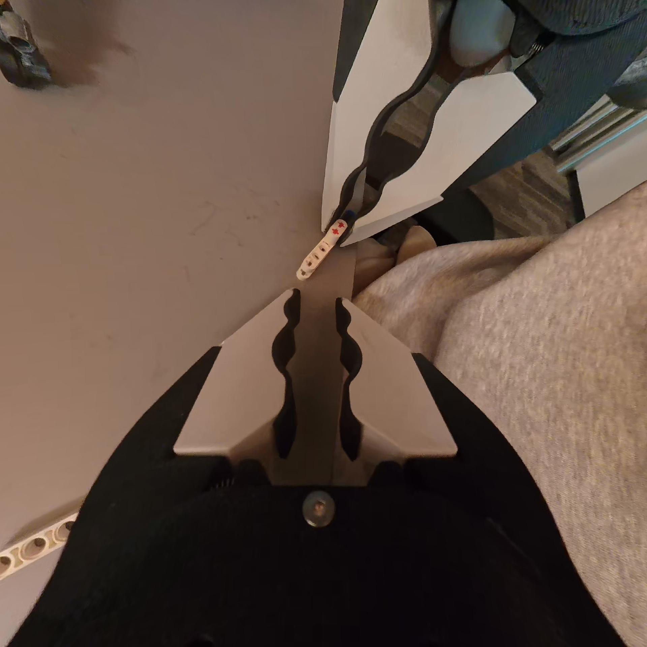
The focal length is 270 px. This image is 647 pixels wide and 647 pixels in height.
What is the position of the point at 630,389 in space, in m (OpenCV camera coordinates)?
(0.149, 0.032, 0.131)

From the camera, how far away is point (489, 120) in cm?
9.9

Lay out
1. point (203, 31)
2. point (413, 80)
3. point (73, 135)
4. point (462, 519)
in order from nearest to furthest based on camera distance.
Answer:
1. point (462, 519)
2. point (413, 80)
3. point (73, 135)
4. point (203, 31)

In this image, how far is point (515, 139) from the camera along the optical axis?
0.099 m

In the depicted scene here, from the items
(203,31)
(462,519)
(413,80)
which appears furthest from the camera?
(203,31)

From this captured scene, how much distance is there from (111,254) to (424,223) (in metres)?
0.315

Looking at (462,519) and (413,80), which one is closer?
(462,519)

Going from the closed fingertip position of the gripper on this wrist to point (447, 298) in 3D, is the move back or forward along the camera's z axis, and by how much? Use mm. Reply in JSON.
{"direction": "forward", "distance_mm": 62}

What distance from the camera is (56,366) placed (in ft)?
0.340

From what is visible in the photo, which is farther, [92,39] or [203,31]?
[203,31]

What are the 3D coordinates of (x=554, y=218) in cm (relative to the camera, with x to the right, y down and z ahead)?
(169.9, -77.5, 199.9)

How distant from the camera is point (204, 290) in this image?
134mm

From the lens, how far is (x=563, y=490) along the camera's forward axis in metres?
0.122

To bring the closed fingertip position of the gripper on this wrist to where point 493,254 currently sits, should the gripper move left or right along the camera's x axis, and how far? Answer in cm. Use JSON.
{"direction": "right", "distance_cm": 13.3}

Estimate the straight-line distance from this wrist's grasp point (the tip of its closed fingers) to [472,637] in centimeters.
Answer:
13.1

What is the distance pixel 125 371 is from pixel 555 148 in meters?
3.349

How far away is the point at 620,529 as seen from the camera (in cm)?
11.2

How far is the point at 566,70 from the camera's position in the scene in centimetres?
8.5

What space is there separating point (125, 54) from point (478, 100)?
0.589 ft

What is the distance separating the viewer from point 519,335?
0.499ft

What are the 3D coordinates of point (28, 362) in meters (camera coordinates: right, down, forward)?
(-0.109, 0.014, 0.101)

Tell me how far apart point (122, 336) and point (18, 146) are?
0.092 metres

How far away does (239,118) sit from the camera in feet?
0.547

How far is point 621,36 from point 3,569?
244mm

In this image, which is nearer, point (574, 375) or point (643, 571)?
point (643, 571)

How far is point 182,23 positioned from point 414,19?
160 millimetres

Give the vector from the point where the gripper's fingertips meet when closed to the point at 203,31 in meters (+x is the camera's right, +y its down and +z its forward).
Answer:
(-0.075, -0.169, 0.018)
